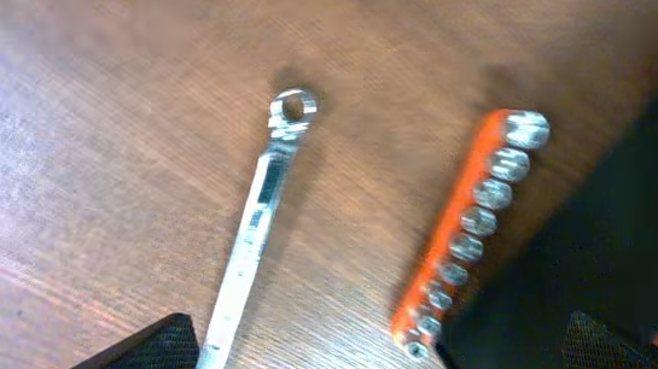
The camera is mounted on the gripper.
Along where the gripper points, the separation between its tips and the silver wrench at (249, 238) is 63 millimetres.
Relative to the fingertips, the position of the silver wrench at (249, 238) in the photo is higher.
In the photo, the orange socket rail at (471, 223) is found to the right of the gripper.
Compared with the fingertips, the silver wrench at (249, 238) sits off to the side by 53 millimetres to the left.
